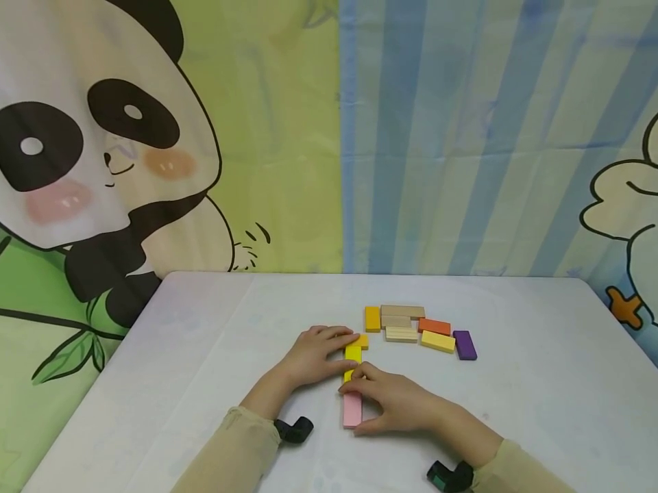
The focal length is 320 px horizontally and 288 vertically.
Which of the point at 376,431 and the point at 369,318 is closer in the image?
the point at 376,431

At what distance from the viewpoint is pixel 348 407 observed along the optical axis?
514 millimetres

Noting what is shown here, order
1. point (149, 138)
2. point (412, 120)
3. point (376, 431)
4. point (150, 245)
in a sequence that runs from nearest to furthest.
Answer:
point (376, 431) < point (412, 120) < point (149, 138) < point (150, 245)

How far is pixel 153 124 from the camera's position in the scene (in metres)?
0.565

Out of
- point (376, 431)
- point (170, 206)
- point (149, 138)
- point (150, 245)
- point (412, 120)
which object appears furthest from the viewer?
point (150, 245)

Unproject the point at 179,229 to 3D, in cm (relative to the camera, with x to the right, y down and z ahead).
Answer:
(-33.5, -4.2, 72.0)

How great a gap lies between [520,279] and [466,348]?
0.286m

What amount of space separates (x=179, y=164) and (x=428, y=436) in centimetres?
65.3

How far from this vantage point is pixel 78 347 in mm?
542

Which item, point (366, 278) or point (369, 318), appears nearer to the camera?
point (369, 318)

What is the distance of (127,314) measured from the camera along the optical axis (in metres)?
0.677

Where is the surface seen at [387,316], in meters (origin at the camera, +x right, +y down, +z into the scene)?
(0.121, 0.160, 0.664)

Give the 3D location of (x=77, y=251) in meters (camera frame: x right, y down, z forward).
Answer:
(-0.446, 0.011, 0.567)

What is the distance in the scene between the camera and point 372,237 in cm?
69.6

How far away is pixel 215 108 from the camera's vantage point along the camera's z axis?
52.6cm

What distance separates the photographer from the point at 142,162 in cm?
61.6

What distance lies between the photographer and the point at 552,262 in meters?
0.739

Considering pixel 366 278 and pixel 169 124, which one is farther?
pixel 366 278

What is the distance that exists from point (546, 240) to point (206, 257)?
0.772m

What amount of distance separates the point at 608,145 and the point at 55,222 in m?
0.966

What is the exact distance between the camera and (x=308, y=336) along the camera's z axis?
0.607 meters

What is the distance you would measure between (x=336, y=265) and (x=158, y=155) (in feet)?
1.455

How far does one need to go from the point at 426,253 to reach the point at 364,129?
1.116ft
